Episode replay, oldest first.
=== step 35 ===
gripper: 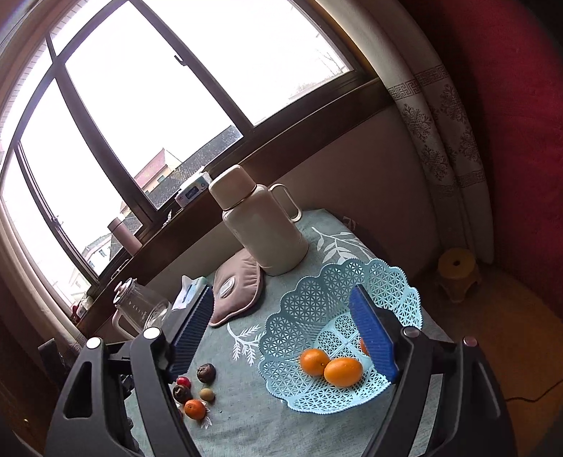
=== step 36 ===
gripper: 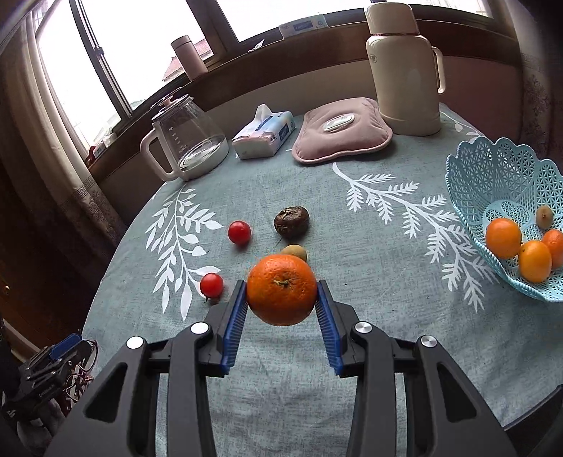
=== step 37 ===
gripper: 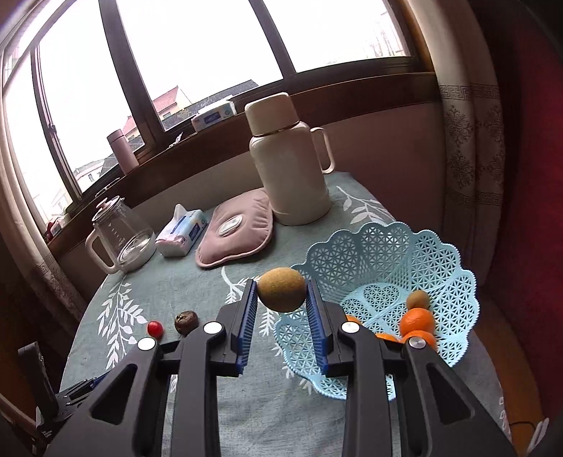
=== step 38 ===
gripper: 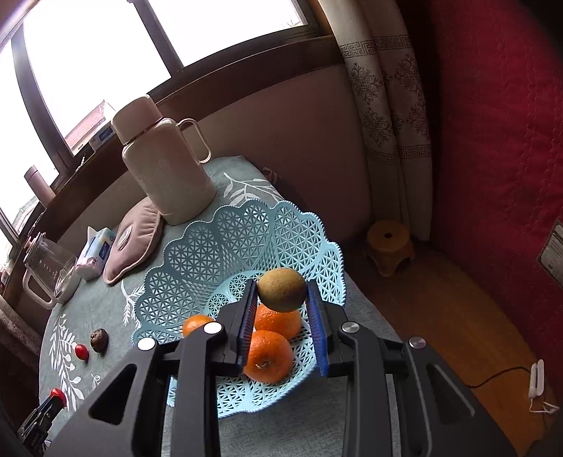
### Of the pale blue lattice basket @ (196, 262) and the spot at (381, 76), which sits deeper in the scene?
The spot at (381, 76).

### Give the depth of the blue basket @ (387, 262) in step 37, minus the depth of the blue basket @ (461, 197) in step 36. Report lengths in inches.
3.8 in.

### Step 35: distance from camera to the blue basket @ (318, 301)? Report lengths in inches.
12.8 in.

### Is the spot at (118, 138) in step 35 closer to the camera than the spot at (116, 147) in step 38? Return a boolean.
False

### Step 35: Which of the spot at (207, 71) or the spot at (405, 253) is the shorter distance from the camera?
The spot at (207, 71).

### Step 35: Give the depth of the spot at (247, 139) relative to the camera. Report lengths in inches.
29.1 in.

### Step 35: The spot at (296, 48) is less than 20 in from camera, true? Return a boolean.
False

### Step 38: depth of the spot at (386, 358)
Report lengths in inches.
2.5 in.

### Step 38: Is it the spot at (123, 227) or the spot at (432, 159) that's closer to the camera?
The spot at (123, 227).

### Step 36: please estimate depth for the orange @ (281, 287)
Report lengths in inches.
4.1 in.

